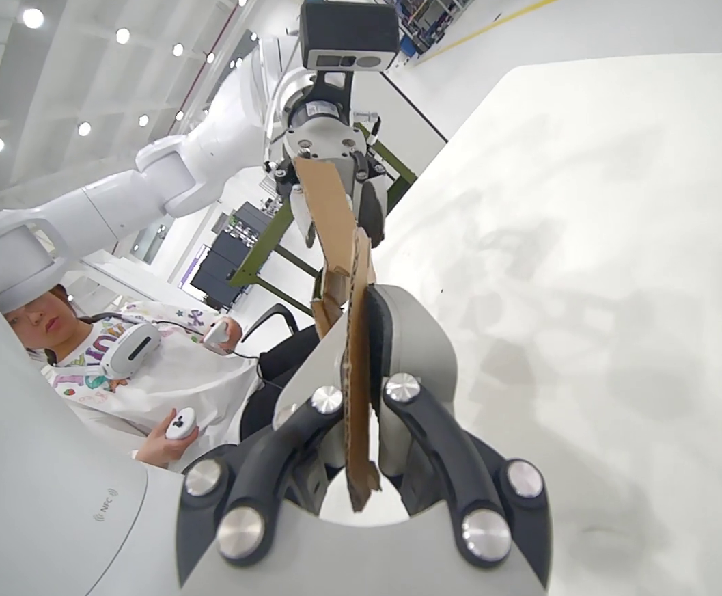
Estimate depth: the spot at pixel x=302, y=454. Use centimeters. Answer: 7.5 centimeters.
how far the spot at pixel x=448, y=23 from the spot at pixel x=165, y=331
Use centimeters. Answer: 405.9 centimeters.
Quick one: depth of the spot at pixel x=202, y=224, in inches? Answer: 207.1 inches.
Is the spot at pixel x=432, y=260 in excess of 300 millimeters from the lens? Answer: Yes.
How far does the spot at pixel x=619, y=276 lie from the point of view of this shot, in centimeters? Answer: 21.9 centimeters.
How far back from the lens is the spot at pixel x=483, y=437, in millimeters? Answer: 245 millimeters.
